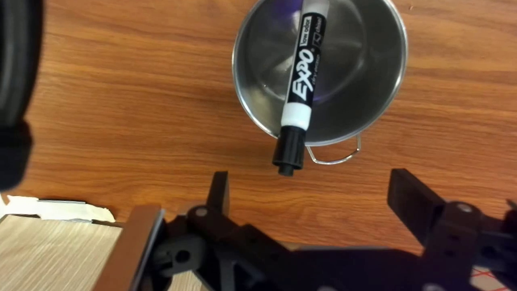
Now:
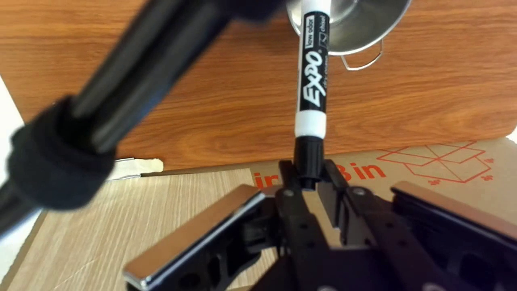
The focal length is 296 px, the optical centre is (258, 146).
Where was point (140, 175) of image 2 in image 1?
[92, 221]
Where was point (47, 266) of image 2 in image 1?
out of view
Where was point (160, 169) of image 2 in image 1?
[112, 219]
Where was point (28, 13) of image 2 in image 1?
out of view
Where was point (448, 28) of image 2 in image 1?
[466, 129]
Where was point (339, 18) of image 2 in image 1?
[327, 97]
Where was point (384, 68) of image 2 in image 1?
[381, 161]
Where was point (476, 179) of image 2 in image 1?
out of view
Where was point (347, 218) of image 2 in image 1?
on the gripper
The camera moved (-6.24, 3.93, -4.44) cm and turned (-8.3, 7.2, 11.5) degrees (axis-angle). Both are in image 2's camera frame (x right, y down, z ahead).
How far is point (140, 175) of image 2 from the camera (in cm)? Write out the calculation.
In image 1: (92, 221)
Lens distortion: small
With the camera's turn undone = (92, 221) rotated by (8.3, -7.2, -11.5) degrees = (62, 217)
Shift in x = 62 − 140 = -78 px
Pixels from centre = 62 − 258 = -196 px
Depth = (focal length × move right − pixels from centre × move ahead) ÷ shift = (296 × (-6.24) − (-196) × (-4.44)) ÷ (-78) = (-1847.04 − 870.24) ÷ (-78) = -2717.28 ÷ (-78) = 34.8 cm
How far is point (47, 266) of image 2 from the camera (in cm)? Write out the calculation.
In image 1: out of view, so can't triangulate
Depth ≈ 26.5 cm
